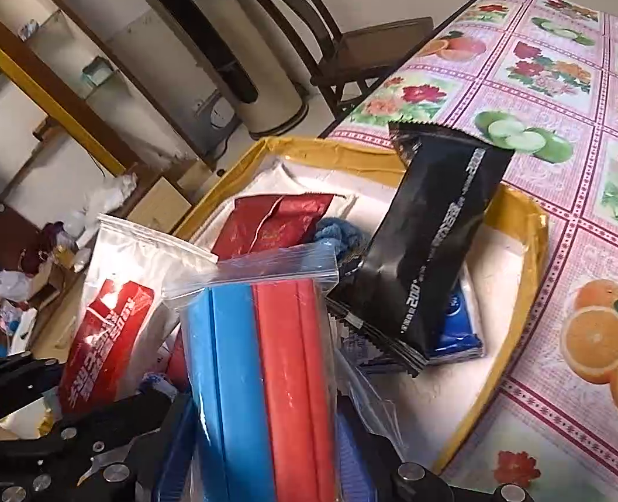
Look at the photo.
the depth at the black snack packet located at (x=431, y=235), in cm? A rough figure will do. Roughly 16 cm from the viewpoint.
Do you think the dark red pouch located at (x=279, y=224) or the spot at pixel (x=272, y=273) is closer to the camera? It's the spot at pixel (x=272, y=273).
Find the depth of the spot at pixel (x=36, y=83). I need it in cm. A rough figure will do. Its depth is about 126 cm.
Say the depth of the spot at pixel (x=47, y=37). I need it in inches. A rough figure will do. About 49 in.
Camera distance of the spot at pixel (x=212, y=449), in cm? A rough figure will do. Maybe 10 cm.
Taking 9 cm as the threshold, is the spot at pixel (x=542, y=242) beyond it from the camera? yes
